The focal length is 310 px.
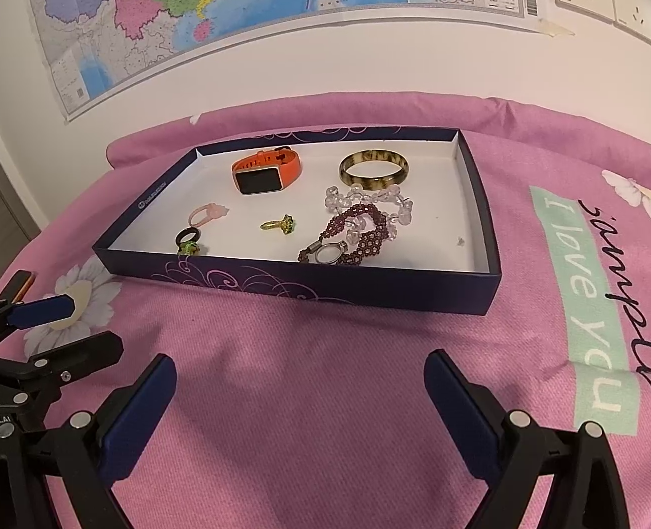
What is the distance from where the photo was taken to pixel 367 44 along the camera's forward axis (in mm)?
290

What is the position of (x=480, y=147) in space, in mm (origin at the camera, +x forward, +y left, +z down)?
(258, -155, -115)

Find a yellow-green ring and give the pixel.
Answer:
[279,225]

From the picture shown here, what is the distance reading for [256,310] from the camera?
17.5 cm

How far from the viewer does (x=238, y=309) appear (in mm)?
178

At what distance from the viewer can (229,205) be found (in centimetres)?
26.6

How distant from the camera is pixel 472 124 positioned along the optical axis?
0.30 meters

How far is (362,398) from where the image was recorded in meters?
0.13

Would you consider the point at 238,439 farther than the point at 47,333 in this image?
No

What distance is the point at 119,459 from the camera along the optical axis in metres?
0.05

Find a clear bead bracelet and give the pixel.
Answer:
[369,200]

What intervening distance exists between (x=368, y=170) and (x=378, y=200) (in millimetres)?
56

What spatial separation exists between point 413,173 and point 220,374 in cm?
22.0

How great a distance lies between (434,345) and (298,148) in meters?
0.24

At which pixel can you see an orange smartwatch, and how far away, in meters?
(266, 173), 0.255 meters

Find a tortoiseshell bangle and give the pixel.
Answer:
(374,167)

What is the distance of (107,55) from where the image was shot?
14.05 inches

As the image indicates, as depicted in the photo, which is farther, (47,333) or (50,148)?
(50,148)

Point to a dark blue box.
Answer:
[297,282]

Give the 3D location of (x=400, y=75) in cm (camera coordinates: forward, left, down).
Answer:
(30.6, -9.4, -22.4)

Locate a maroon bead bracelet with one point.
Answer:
(373,240)

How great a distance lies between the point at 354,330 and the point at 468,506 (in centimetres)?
10.4
